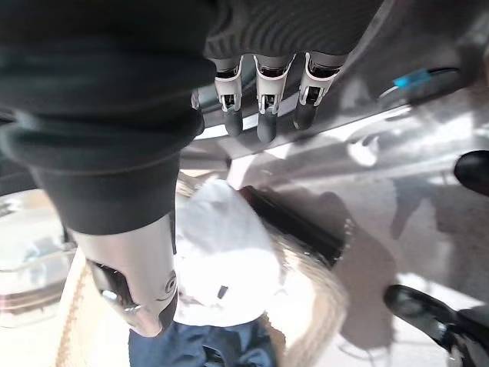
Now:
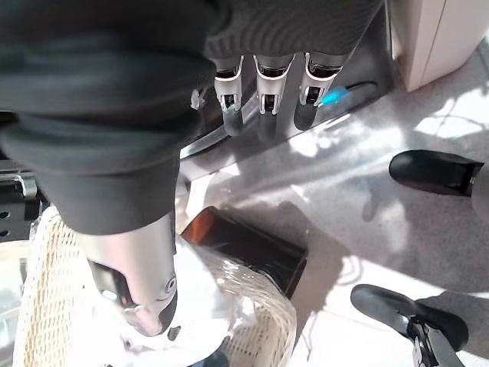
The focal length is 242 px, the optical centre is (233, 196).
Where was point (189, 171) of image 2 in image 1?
[231, 149]
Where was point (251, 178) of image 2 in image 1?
[294, 162]
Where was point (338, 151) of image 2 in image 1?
[397, 143]
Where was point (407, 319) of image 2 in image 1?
[444, 327]
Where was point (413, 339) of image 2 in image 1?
[448, 347]
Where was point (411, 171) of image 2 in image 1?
[480, 173]
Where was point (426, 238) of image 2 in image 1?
[480, 248]
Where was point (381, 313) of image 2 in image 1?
[416, 316]
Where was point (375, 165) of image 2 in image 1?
[438, 163]
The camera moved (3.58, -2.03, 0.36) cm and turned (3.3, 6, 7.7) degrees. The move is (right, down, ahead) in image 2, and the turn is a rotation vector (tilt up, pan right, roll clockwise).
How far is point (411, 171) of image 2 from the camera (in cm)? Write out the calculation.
Same point in image 1: (480, 173)
Lens distortion: small
With the camera's turn undone = (480, 173) rotated by (-3.3, -6, -7.7) degrees = (428, 160)
Shift in x = 428 - 411 = 17 px
Pixels from centre = 428 - 233 = 195 px
Depth = (focal length · move right - pixels from centre · move ahead) / shift = (242 · 3.58 - 195 · 0.36) / 17 = (866.36 - 70.2) / 17 = 796.16 / 17 = 46.8 cm
